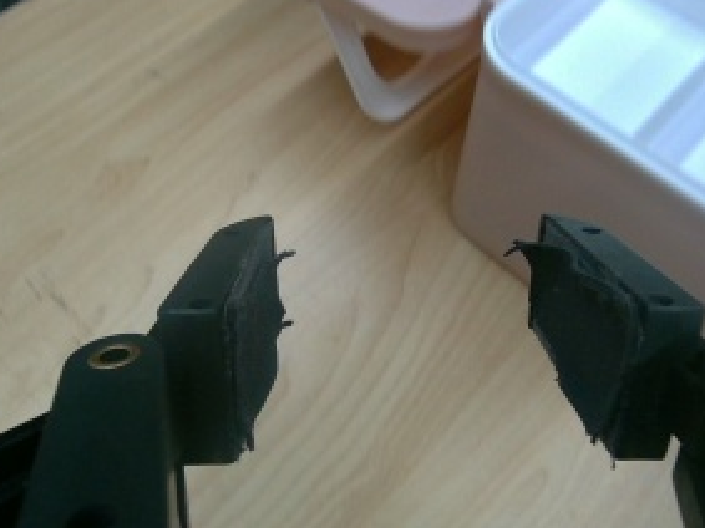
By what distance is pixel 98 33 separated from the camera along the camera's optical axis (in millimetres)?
385

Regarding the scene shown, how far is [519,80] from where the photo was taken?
0.647 feet

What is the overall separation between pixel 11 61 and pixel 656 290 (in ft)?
1.41

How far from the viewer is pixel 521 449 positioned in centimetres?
25.9

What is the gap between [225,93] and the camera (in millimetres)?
360

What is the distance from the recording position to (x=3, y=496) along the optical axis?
67 millimetres

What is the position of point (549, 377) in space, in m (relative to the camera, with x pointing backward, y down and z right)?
(-0.274, 0.058, 0.102)

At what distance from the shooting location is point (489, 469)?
25.5 cm

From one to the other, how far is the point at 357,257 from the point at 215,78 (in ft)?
0.54

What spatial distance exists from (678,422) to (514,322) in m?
0.21

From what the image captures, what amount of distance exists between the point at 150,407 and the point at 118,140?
319 millimetres

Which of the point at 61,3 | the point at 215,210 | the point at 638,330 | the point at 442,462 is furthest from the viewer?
the point at 61,3

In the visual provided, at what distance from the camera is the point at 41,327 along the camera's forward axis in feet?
0.95

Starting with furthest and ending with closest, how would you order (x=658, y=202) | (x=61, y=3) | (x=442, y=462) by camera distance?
(x=61, y=3) > (x=442, y=462) > (x=658, y=202)

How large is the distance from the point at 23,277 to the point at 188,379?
272mm

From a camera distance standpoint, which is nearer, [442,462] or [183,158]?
[442,462]

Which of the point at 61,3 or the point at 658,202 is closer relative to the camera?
the point at 658,202

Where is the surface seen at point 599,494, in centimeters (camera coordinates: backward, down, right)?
(-24.9, 10.9, 11.7)

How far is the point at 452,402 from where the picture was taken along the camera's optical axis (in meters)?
0.27

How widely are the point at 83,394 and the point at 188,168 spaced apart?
28.5 cm

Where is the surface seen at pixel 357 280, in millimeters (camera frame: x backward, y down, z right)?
(-299, 9, 3)

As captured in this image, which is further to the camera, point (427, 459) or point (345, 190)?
point (345, 190)

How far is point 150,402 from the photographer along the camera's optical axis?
2.57 inches
